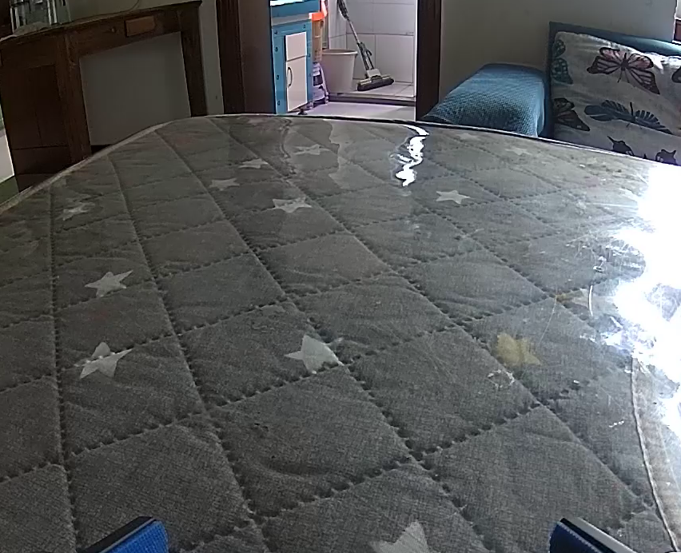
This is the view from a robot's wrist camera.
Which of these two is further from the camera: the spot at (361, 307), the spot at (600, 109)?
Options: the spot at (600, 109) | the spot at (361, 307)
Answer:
the spot at (600, 109)
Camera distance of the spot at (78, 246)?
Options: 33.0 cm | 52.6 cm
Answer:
33.0 cm
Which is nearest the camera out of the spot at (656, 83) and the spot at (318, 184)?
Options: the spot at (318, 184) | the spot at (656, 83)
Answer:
the spot at (318, 184)
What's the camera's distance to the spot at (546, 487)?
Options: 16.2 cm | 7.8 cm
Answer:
16.2 cm
